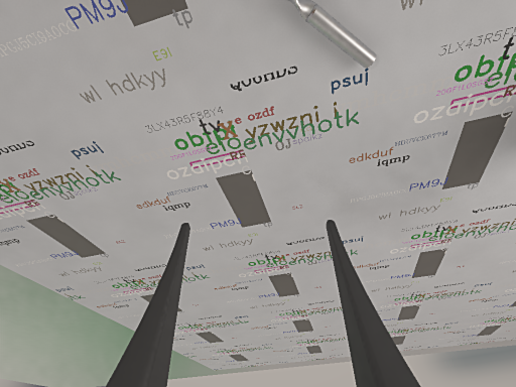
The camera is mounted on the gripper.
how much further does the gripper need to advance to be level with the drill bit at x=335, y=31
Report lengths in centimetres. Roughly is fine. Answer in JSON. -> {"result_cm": 9}
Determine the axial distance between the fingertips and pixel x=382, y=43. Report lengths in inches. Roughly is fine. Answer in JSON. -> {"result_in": 4}
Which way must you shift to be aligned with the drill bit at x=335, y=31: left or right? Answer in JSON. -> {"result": "right"}
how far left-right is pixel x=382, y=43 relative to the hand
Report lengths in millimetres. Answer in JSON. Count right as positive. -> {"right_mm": 79}
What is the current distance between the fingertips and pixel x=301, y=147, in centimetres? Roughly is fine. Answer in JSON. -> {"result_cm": 12}
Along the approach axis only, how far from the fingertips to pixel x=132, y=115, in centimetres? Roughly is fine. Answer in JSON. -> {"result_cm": 10}
